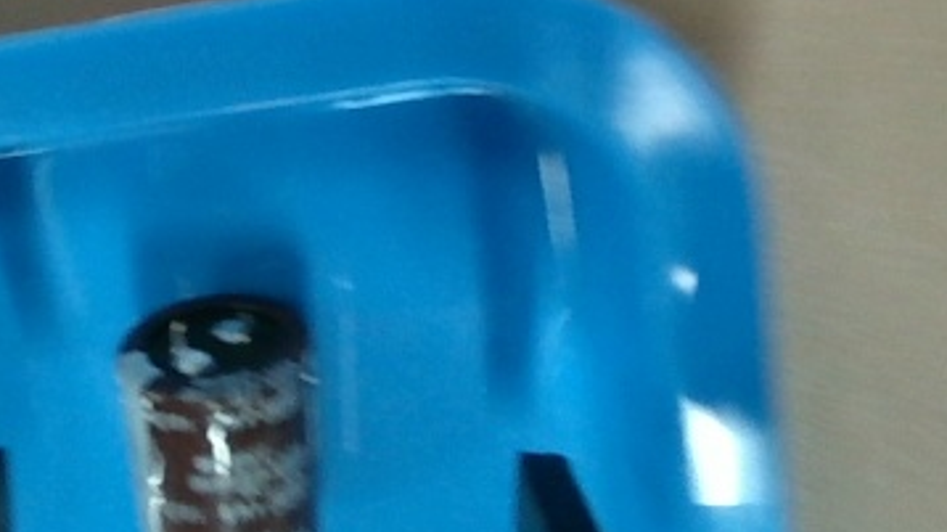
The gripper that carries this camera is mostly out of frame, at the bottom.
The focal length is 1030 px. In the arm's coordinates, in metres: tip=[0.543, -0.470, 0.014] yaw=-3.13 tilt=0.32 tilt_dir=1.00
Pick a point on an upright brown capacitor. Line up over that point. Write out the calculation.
Upright brown capacitor: at (223, 464)
Spot straight below the gripper: (261, 523)
Gap right in the image ≈ -0.005 m
Gap up in the image ≈ 0.014 m
Image right, in the arm's axes = (cos(yaw), sin(yaw)) = (cos(-3.13), sin(-3.13)) = (-1.000, -0.012)
Image up, in the arm's axes = (-sin(yaw), cos(yaw)) = (0.012, -1.000)
Move = gap right * image right + gap up * image up = -0.005 * (-1.000, -0.012) + 0.014 * (0.012, -1.000) = (0.005, -0.014) m
Target = tip + move = (0.543, -0.470) + (0.005, -0.014) = (0.548, -0.484) m
Length of the move = sqrt(0.005^2 + (-0.014)^2) = 0.015 m
Lined up before the move (within 0.02 m)? 0.015 < 0.02, so yes
